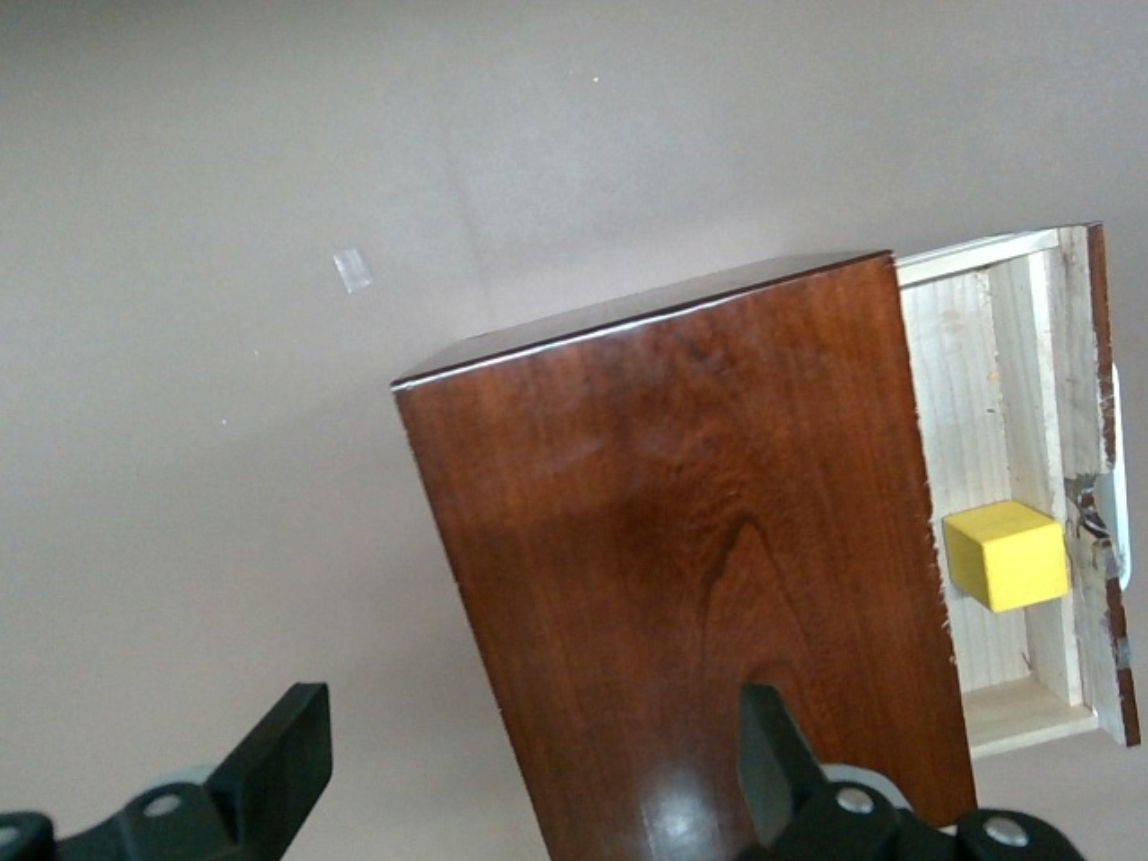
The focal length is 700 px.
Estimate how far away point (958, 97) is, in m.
0.51
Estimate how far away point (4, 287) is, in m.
0.53
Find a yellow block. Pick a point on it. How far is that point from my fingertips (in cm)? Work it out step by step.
Where the fingertips would meet: at (535, 701), depth: about 16.4 cm
Yellow block: at (1001, 546), depth: about 42.1 cm
Ahead = object depth - fingertip depth = 42.1 - 16.4 = 25.7 cm
Right of the fingertips: about 26.8 cm
Down from the fingertips: about 0.4 cm
Straight-line distance = sqrt(ahead^2 + right^2 + down^2) = sqrt(25.7^2 + 26.8^2 + 0.4^2) = 37.1 cm
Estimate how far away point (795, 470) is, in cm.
36.1
